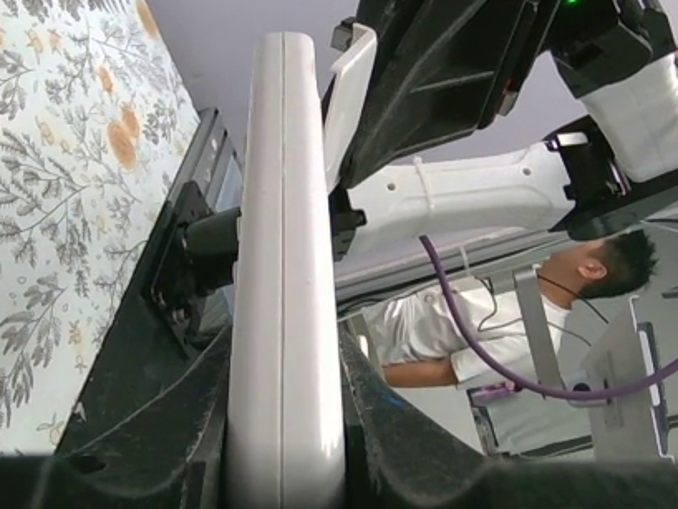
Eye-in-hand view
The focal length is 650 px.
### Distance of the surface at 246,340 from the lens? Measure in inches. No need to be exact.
4 inches

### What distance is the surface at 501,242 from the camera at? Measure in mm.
859 millimetres

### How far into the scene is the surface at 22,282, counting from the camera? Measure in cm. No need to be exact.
33 centimetres

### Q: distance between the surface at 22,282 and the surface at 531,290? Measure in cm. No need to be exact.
71 centimetres

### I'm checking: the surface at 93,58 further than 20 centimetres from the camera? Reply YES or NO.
YES

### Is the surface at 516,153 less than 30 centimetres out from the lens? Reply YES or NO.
NO

